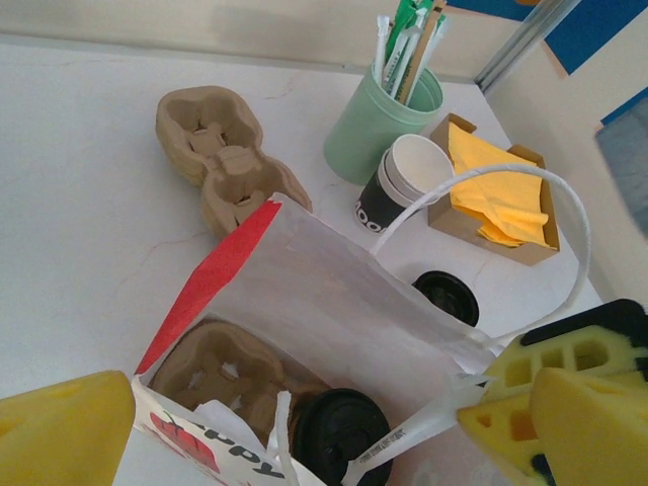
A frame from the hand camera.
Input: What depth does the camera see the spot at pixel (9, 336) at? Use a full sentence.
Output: The distance between the lens and the spot at pixel (9, 336) is 35.3 cm.
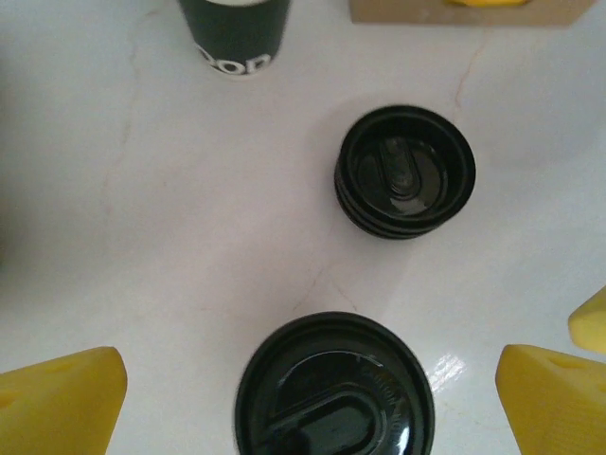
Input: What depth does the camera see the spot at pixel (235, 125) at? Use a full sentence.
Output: The distance between the lens and the spot at pixel (235, 125) is 28.4 cm.
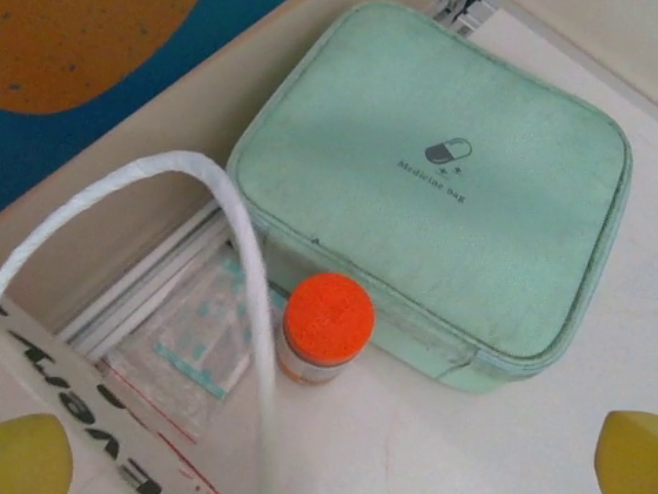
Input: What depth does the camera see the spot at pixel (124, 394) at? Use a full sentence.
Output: The distance between the lens and the spot at pixel (124, 394) is 37.0 cm.
